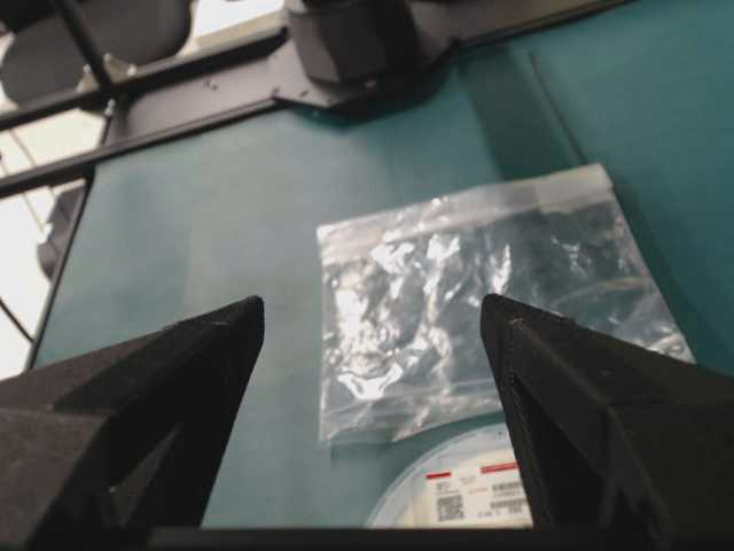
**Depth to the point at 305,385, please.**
That's 19.6 in.

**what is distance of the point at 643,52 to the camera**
26.1 in or so.

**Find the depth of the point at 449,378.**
It's about 18.4 in away.

